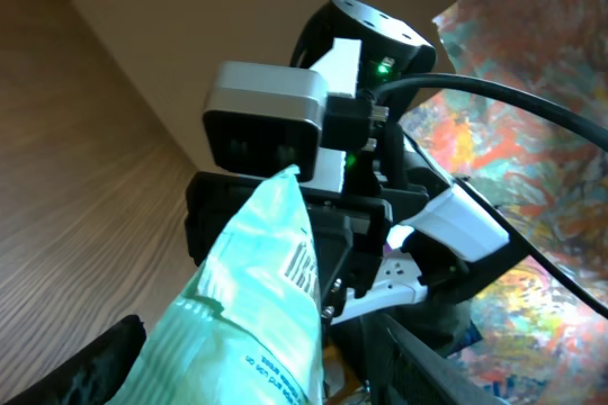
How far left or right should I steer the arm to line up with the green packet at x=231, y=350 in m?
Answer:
left 0.004
